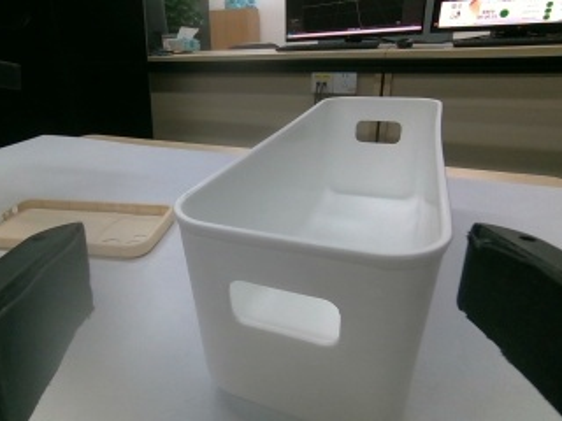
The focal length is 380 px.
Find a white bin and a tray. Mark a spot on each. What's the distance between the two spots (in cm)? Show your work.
White bin: pixel (315, 227), depth ≈ 32.2 cm
Tray: pixel (125, 227), depth ≈ 34.5 cm
Offset across the image ≈ 16.7 cm
Depth offset = 34.5 - 32.2 = 2.3 cm
Total distance = √(offset across the image² + depth offset²) = √(16.7² + 2.3²) = 16.9 cm
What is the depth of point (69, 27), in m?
1.473
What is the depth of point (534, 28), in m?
1.378
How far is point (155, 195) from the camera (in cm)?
41.3
